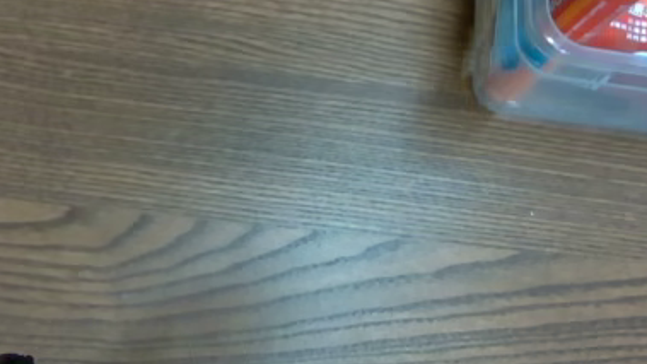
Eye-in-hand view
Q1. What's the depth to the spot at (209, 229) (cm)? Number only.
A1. 30.2

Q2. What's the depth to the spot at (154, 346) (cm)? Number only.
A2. 28.5

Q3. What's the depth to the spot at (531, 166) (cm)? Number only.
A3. 33.5

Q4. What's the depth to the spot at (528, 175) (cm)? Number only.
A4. 33.4

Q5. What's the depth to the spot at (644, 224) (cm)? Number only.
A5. 33.6

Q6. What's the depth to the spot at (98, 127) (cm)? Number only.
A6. 30.6

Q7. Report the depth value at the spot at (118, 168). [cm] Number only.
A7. 30.3

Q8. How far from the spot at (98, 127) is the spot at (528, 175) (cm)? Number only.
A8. 25.1

